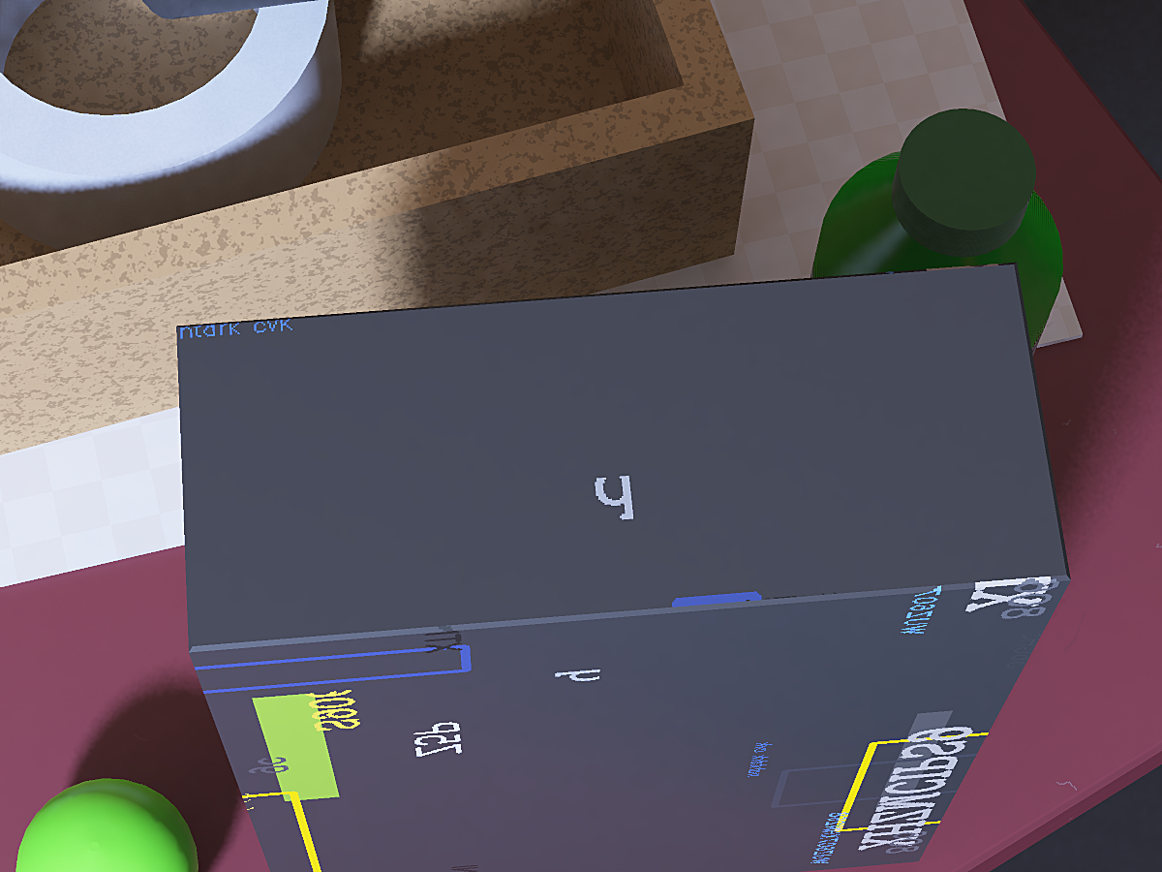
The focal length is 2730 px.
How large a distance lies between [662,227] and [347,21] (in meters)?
0.12

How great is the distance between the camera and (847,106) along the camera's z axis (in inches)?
29.82

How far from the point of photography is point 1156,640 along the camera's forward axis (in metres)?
0.70

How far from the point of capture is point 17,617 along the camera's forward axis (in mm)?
698

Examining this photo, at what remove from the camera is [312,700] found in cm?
50.9

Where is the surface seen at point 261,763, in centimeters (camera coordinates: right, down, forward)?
(-6.4, 6.5, 54.5)

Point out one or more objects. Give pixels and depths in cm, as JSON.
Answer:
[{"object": "box", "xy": [618, 571], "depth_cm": 48.4}]

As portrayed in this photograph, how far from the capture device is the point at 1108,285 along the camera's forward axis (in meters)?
0.74

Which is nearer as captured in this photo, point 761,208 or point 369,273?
point 369,273

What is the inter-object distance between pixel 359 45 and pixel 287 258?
118mm

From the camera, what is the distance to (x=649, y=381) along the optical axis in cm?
49.8

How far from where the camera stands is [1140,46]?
1.68 metres

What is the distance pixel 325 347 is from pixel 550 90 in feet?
0.88

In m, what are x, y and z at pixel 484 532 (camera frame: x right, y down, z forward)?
(-0.017, 0.017, 0.486)

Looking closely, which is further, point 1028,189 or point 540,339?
point 1028,189

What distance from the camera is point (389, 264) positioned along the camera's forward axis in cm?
68.1

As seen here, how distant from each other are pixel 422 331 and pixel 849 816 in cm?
18.9
